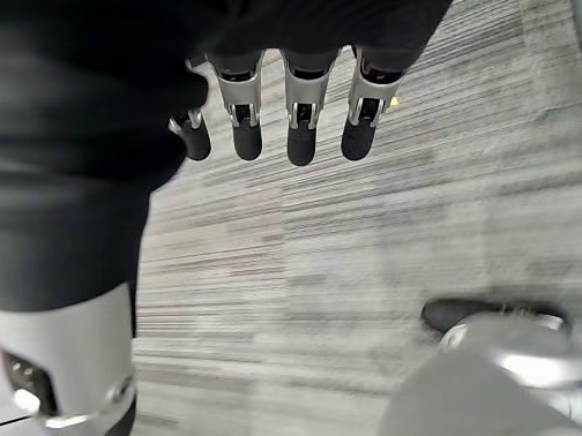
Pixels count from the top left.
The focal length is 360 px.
<question>Estimate the distance that separates the point at (457, 149) and the point at (132, 422). Give it in centimetres.</question>
<answer>65.5 cm</answer>
<question>Does the point at (61, 193) fall at a range of less than 10 cm from the camera?</question>
<answer>yes</answer>
<question>Not the pixel distance, the real one: how far is the point at (73, 318) from the point at (484, 406)? Give it in centimetres.</question>
<answer>28.4 cm</answer>
<question>Distance from camera to the point at (484, 406): does it exceed 50 cm?</question>
<answer>no</answer>
<question>does the point at (457, 149) exceed 100 cm in distance from the camera</question>
<answer>no</answer>
<question>Which one is closer to the lens, the point at (73, 318) or the point at (575, 12), in this image?</question>
<answer>the point at (73, 318)</answer>
<question>The point at (505, 44) or the point at (132, 422): which one is farther away from the camera?</question>
<answer>the point at (505, 44)</answer>
